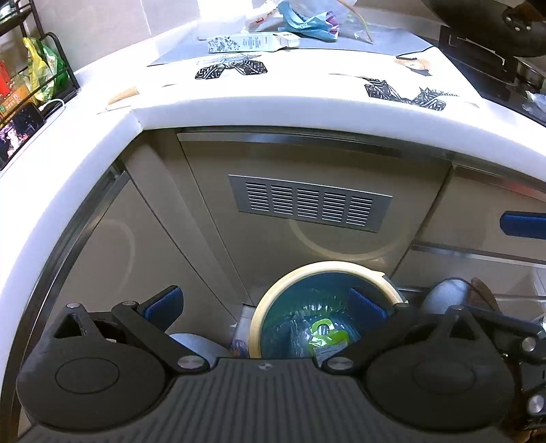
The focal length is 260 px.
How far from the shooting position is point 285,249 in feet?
1.659

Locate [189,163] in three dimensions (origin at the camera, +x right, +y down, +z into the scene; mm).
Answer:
(-126, -102, 371)

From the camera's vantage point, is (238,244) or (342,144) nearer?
(342,144)

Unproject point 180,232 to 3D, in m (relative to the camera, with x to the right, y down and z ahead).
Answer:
(-0.174, 0.005, 0.470)

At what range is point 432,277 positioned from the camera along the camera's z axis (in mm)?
436

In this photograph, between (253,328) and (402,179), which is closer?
(402,179)

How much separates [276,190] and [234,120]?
136 mm

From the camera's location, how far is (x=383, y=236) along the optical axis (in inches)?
15.19

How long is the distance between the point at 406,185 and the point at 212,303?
1.834 feet

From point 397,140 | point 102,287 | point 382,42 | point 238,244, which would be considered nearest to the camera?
point 397,140

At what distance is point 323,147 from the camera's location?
0.286 m

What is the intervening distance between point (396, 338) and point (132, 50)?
0.632m

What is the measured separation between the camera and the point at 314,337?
57.2 cm

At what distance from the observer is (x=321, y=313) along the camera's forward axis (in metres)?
0.591

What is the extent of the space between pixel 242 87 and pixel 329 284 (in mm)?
393

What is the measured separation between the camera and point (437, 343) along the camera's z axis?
5.6cm

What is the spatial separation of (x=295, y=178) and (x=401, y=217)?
0.550ft

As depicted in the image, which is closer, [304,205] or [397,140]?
[397,140]

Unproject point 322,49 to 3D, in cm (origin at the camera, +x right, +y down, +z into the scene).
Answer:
(7.8, -26.9, 30.5)

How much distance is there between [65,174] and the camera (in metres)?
0.203

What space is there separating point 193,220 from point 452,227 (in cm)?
47.5

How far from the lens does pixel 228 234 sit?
0.517 meters

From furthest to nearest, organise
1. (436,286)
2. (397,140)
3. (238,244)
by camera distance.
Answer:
1. (238,244)
2. (436,286)
3. (397,140)
